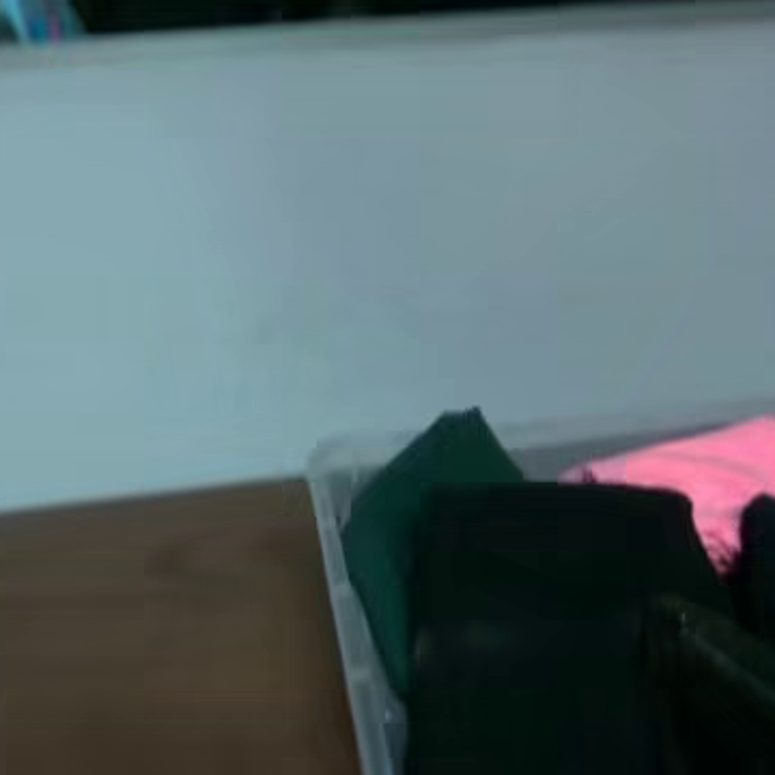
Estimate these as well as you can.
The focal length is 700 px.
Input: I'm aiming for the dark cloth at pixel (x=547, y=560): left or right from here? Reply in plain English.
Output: Going by the photo, right.
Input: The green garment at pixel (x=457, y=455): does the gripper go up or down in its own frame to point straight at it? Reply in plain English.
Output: In the tool frame, the vertical direction toward the green garment at pixel (x=457, y=455) is down.
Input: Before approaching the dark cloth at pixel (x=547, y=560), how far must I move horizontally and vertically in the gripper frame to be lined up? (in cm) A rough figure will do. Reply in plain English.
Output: Aligning the claw with the dark cloth at pixel (x=547, y=560) in the tool frame takes 11 cm to the right and 13 cm down.
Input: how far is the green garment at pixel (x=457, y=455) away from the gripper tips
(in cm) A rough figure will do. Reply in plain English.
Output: The fingertips are 33 cm from the green garment at pixel (x=457, y=455).
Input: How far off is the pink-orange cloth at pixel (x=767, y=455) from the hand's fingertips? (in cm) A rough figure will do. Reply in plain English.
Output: 43 cm away.
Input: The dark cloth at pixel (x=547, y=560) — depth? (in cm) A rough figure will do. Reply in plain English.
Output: Close to 30 cm.
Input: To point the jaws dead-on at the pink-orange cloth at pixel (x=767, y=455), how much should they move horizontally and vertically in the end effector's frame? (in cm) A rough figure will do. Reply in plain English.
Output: The alignment correction needed for the pink-orange cloth at pixel (x=767, y=455) in the end effector's frame is 29 cm to the right and 14 cm down.
